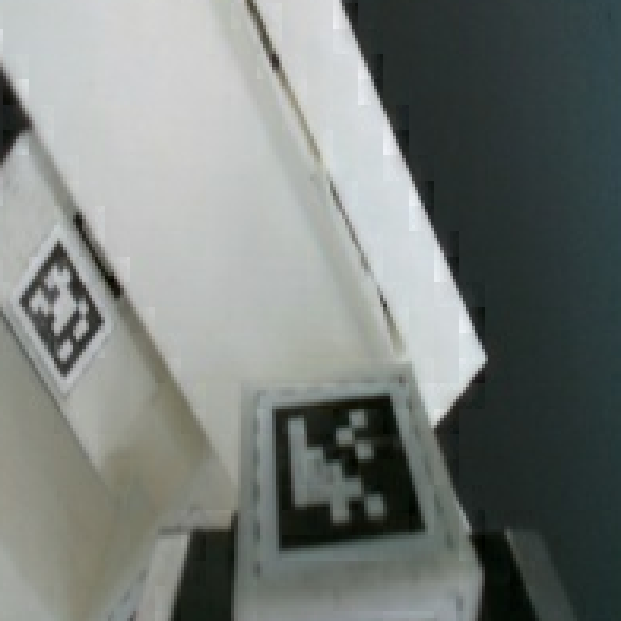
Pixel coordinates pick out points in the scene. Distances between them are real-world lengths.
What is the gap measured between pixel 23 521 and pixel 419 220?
0.117m

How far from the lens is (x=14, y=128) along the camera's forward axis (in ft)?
0.599

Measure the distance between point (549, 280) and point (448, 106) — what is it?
57mm

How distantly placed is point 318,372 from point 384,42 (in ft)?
0.349

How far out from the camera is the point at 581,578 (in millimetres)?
224

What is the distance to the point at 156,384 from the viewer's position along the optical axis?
0.562 ft

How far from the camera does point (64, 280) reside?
0.534ft

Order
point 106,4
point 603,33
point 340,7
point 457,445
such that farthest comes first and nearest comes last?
point 457,445, point 603,33, point 340,7, point 106,4

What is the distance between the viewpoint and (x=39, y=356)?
0.168 m

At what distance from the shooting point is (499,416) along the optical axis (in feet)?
0.681

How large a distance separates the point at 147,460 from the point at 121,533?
0.053 m

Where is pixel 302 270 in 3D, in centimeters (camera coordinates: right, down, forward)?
(-0.1, -0.4, 9.0)

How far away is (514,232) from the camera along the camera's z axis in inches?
7.57

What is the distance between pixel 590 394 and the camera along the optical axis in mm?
206

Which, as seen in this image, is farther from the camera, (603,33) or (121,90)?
(603,33)

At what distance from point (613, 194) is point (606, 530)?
0.085 meters

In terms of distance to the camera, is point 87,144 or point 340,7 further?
point 340,7

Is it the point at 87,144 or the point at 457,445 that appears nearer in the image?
the point at 87,144

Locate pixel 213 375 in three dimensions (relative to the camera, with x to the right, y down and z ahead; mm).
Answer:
(-18, 7, 94)

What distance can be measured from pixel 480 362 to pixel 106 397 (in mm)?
127

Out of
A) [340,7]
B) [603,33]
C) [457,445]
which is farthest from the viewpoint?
[457,445]

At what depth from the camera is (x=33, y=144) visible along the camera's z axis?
15.6 centimetres

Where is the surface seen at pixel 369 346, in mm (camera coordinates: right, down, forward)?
(11, 4, 95)
